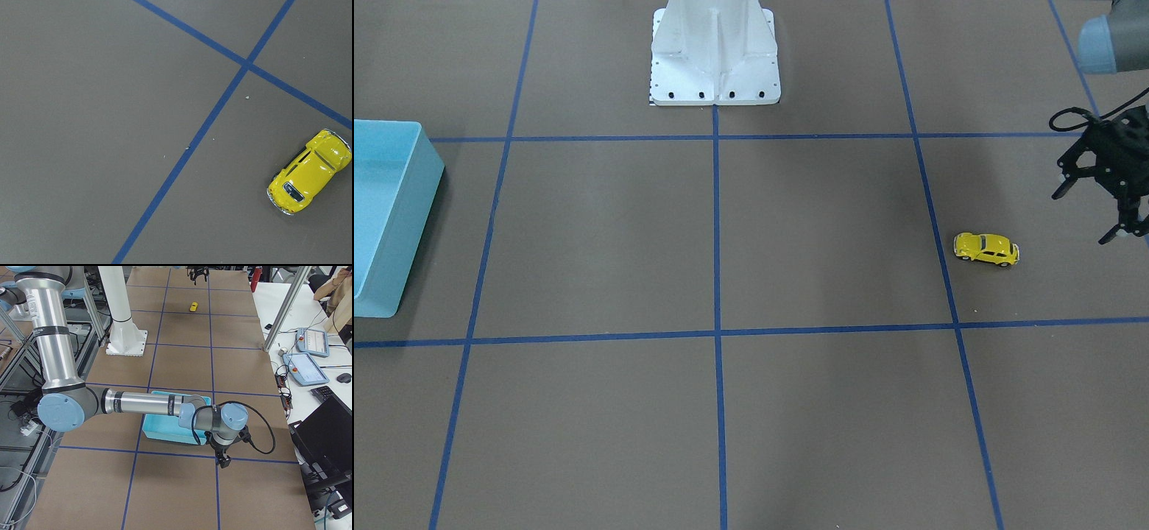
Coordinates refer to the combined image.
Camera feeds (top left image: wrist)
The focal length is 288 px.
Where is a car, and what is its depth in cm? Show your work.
Position in the image: (309, 172)
Edge pixels: (276, 206), (342, 138)
Span in the image = sqrt((342 - 276)^2 + (206 - 138)^2) = 95 px
Actual span ≈ 10.8 cm
Depth = focal length * actual span / span in the image = 288 * 10.8 / 95 = 32.7 cm
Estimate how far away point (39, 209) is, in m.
0.37
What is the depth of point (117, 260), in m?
0.35
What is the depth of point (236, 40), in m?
0.38
